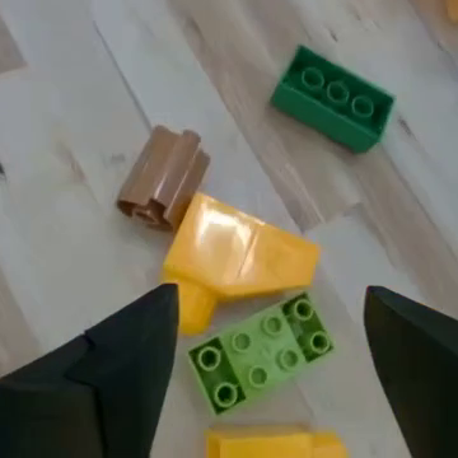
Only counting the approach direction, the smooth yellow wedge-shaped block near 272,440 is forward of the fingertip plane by 2.8 cm.
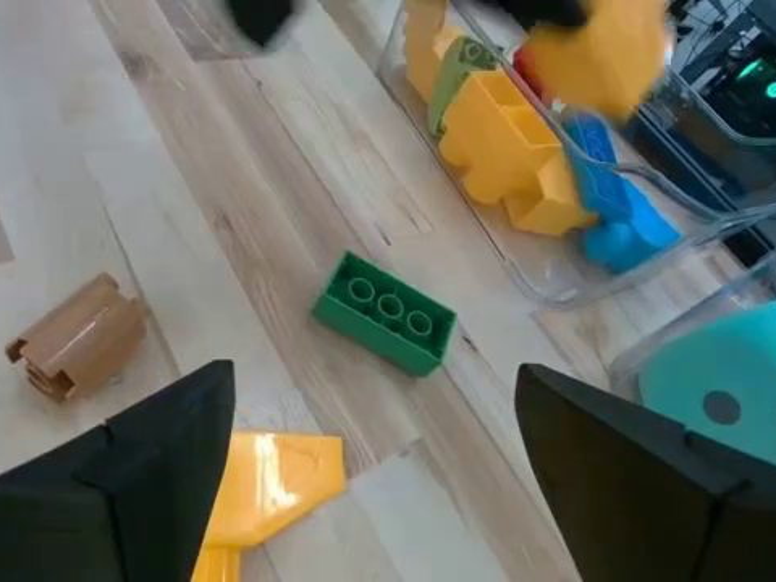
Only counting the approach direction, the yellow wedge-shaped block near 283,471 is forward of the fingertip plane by 5.4 cm.
